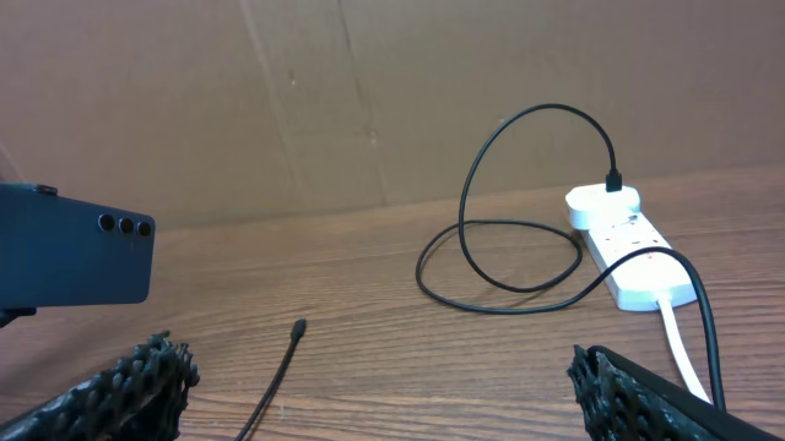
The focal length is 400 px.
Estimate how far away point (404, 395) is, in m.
0.312
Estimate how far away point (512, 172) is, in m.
0.596
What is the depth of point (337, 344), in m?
0.381
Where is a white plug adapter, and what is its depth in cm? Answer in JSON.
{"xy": [608, 219], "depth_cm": 40.8}
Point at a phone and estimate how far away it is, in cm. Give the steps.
Pixel: (75, 243)
Edges: (77, 201), (77, 304)
Size in pixels = 304 − 201 = 103 px
Real size ≈ 7.4 cm
Depth = focal length × real size ÷ size in pixels = 400 × 7.4 ÷ 103 = 28.7 cm
